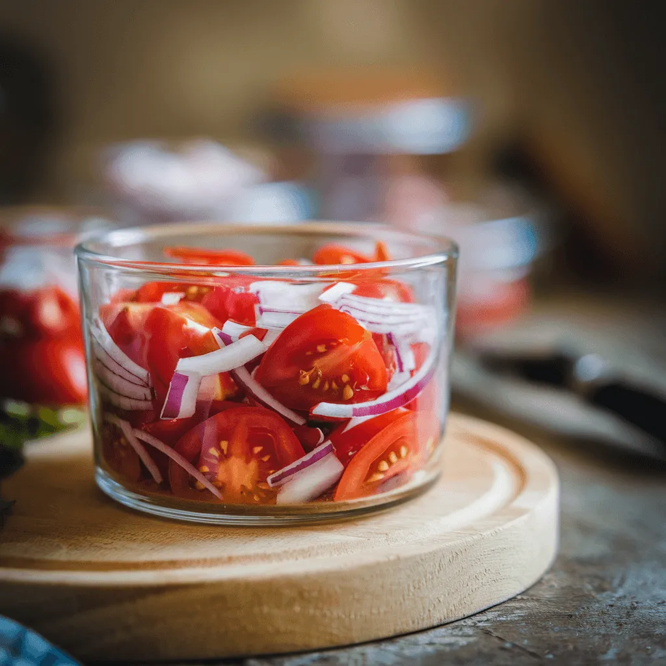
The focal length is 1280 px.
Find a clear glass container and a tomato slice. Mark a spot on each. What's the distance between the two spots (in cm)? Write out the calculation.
Clear glass container: pixel (266, 367), depth ≈ 37.4 cm
Tomato slice: pixel (236, 455), depth ≈ 37.8 cm
Difference in the image plane ≈ 2.8 cm
Depth difference = 37.8 − 37.4 = 0.4 cm
Total distance = √(difference in the image plane² + depth difference²) = √(2.8² + 0.4²) = 2.8 cm
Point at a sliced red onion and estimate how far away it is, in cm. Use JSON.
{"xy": [383, 400], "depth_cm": 38.8}
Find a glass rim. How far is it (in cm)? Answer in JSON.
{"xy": [226, 228], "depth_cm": 47.8}
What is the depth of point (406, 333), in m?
0.396
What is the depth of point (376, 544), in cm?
37.5
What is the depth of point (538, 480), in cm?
42.8
